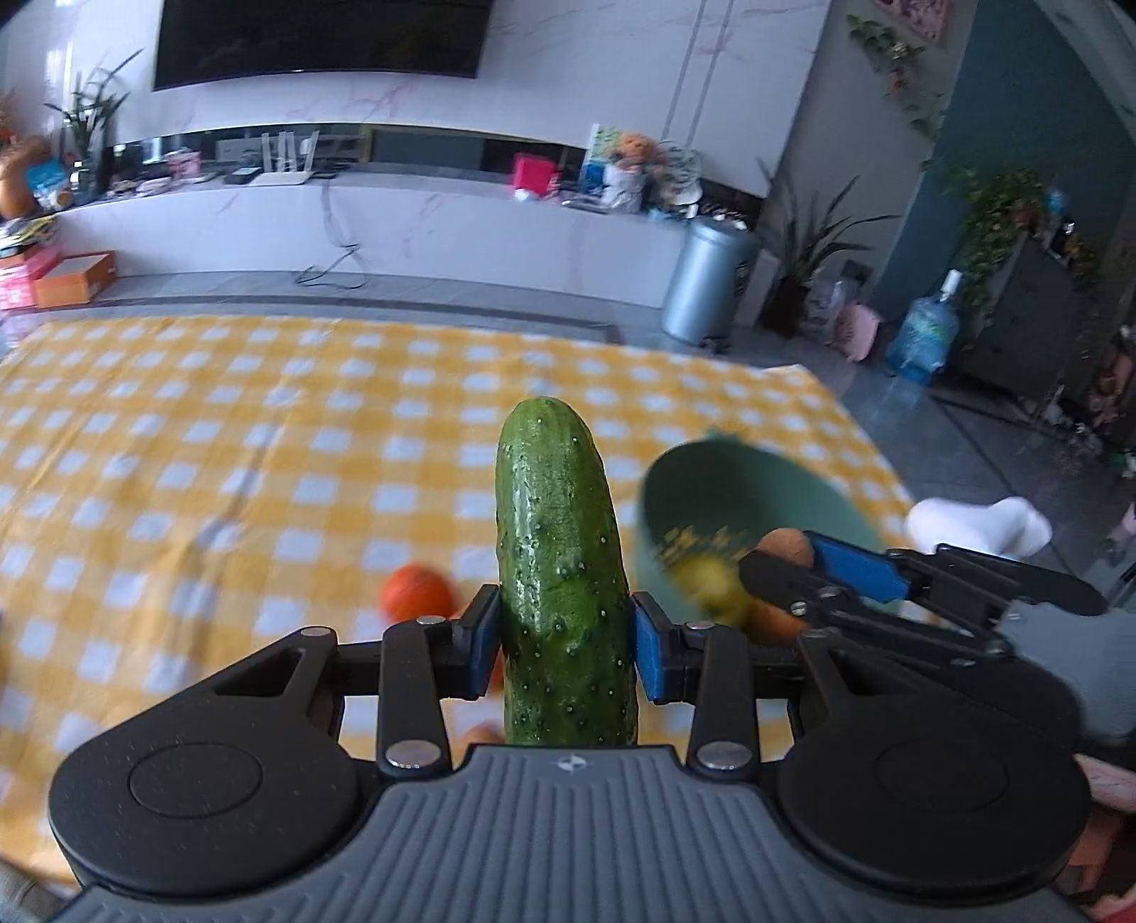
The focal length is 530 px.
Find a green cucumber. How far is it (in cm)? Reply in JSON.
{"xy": [558, 554], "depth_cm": 13.7}
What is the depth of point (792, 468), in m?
0.387
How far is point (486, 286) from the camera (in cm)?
167.7
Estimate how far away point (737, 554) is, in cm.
41.0
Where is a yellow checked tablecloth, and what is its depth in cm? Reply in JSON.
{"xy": [214, 462], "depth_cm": 35.4}
